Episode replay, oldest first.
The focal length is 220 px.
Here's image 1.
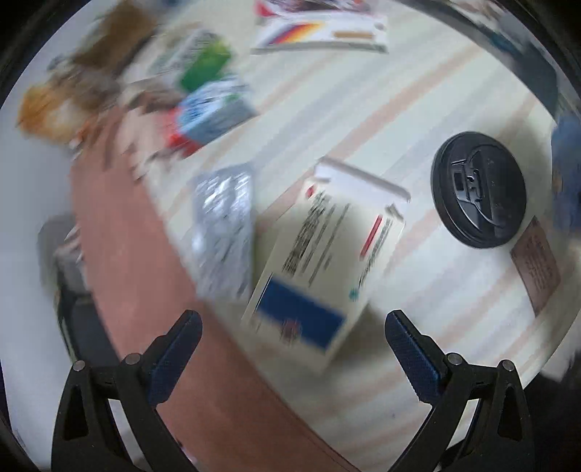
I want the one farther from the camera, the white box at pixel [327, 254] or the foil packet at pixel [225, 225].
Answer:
the foil packet
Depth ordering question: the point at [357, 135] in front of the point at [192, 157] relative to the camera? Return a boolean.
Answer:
true
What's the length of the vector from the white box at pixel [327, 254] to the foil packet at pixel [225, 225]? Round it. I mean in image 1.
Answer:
0.09 meters
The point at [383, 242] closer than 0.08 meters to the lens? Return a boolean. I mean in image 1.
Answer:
false
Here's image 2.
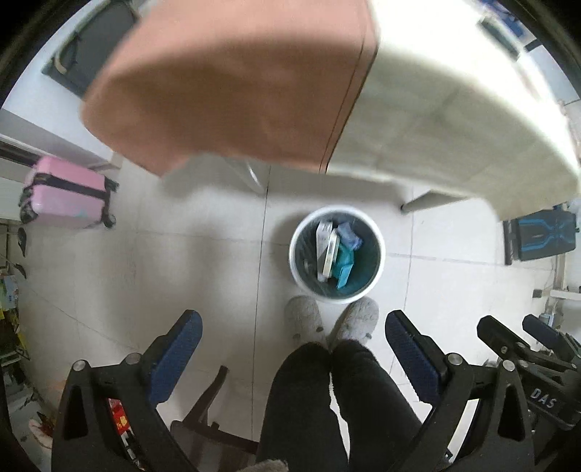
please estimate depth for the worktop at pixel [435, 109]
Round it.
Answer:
0.16 meters
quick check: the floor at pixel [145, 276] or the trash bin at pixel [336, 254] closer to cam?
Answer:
the trash bin
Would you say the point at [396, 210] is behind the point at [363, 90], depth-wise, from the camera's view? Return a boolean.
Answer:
true
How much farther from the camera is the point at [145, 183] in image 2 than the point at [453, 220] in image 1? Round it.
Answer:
0.71 meters
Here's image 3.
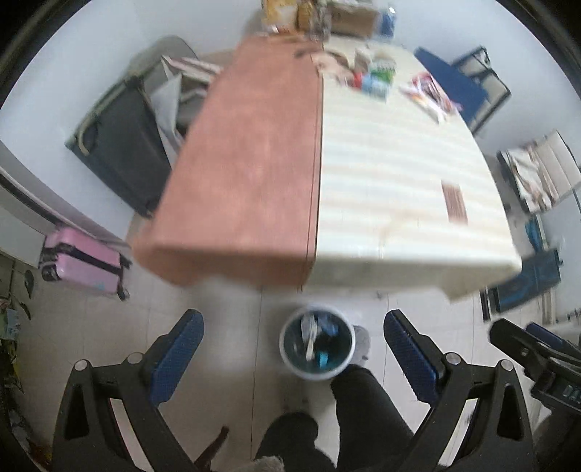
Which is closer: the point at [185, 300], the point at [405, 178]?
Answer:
the point at [405, 178]
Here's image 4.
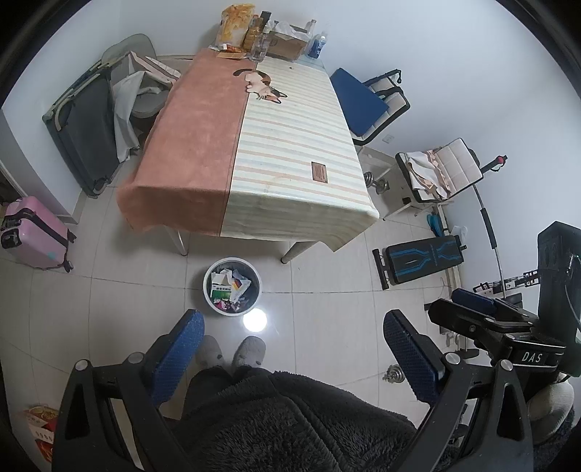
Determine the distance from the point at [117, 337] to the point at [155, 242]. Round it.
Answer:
0.57 meters
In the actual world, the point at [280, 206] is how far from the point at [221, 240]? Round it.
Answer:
0.71 meters
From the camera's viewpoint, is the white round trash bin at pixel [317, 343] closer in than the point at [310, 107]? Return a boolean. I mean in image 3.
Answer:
false
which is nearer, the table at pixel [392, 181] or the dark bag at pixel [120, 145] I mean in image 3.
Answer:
the table
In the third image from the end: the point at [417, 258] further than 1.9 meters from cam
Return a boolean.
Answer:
false
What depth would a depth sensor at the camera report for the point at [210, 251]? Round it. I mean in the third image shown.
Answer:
0.33 meters
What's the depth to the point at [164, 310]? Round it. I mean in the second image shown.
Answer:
0.81 meters
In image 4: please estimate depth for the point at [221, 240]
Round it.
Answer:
1.21 meters
